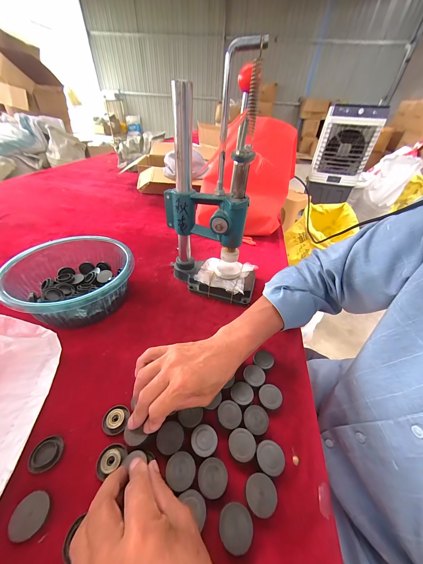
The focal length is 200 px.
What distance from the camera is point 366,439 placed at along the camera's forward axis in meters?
0.27

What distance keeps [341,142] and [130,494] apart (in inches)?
118.30

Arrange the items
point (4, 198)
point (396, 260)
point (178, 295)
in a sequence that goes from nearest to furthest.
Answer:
point (396, 260) < point (178, 295) < point (4, 198)

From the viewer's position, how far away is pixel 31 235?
0.60 metres

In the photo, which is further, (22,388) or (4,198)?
(4,198)

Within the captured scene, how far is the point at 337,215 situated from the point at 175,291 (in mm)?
1104

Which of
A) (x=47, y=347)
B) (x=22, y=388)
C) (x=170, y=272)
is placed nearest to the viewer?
(x=22, y=388)

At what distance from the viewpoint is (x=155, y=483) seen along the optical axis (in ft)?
0.66

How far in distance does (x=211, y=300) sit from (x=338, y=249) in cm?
25.7

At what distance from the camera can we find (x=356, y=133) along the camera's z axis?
208.0 centimetres

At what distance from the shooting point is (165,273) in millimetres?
515

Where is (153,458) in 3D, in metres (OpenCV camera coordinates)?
(-0.066, 0.202, 0.232)

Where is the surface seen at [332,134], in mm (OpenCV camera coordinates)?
(1267, -1547, 2112)

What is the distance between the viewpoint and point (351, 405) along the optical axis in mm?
295

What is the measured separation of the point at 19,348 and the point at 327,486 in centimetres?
47.5

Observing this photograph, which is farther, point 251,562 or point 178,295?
point 178,295

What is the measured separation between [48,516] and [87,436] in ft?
0.22

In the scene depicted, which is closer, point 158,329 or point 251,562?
point 251,562

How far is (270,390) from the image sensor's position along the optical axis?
297mm

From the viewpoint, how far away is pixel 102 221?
27.39 inches

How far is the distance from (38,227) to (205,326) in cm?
64.8

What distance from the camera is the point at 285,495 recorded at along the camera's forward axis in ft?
0.74

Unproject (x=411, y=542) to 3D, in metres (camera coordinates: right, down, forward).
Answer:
(0.200, 0.260, 0.202)
